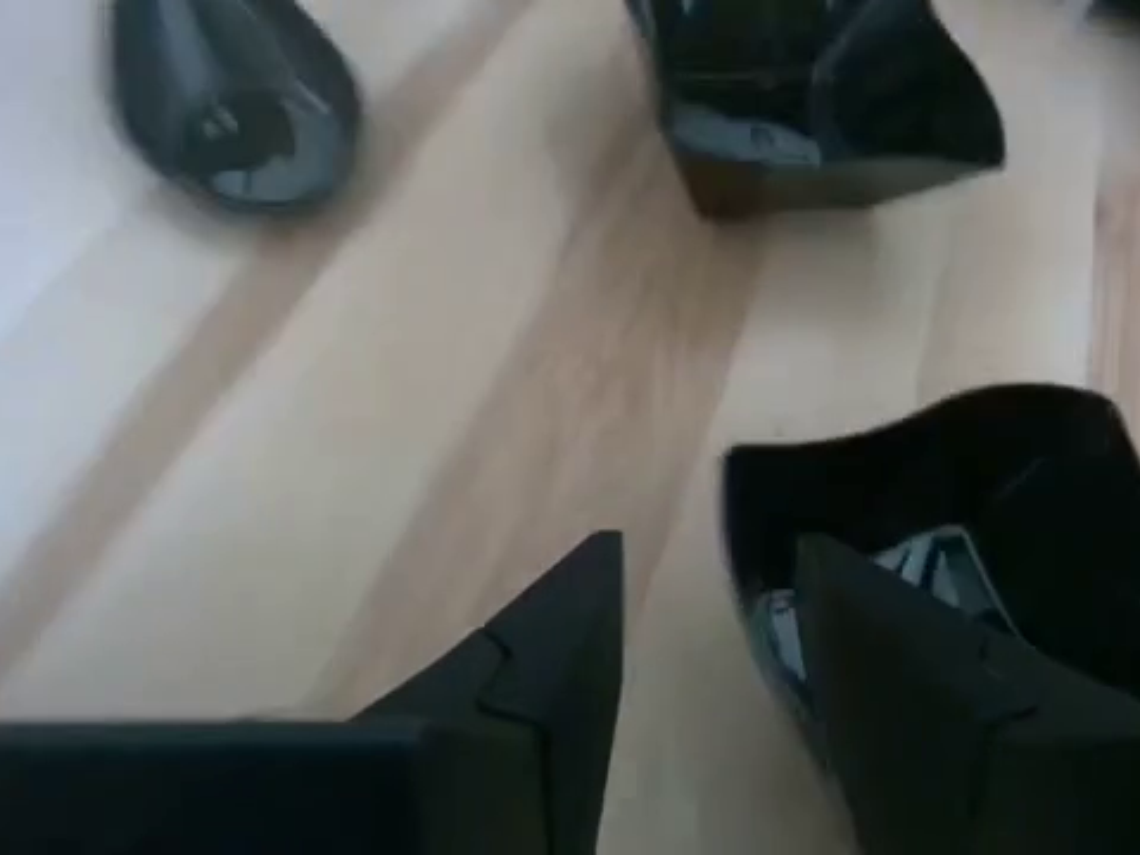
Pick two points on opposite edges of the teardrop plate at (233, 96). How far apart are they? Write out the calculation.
Actual size ≈ 5.2 cm
Edges: (115, 106), (359, 106)
Size in pixels = 359 − 115 = 244 px
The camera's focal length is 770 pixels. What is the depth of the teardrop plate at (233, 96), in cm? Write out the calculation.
Distance = focal length × actual size ÷ size in pixels = 770 × 5.2 ÷ 244 = 16.4 cm
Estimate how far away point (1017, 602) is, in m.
0.145
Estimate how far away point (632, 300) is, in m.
0.181
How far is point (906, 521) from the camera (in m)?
0.149
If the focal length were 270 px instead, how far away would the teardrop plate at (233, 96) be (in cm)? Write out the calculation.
Distance = focal length × actual size ÷ size in pixels = 270 × 5.2 ÷ 244 = 5.8 cm
